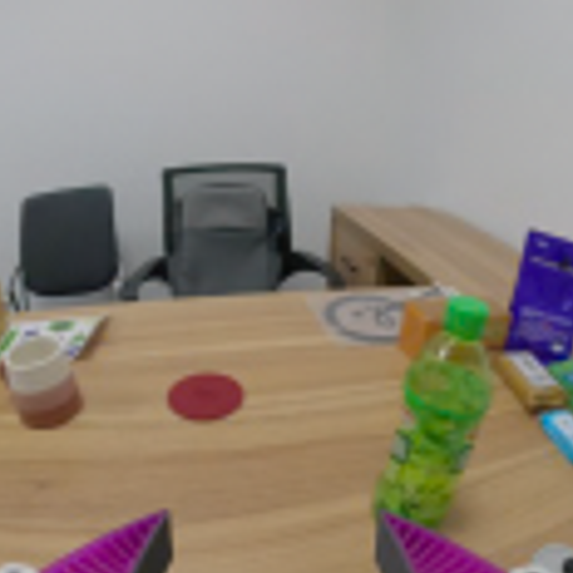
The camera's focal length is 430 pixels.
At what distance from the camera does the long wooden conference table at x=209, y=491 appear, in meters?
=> 0.353m
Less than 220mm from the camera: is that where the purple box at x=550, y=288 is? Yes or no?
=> no
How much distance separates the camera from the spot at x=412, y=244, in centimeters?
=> 111.8cm
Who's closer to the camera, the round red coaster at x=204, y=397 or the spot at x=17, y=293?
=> the round red coaster at x=204, y=397
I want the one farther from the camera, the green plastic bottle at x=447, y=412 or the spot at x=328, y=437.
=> the spot at x=328, y=437
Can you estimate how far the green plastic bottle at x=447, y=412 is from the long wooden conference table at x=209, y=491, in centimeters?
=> 22.5cm
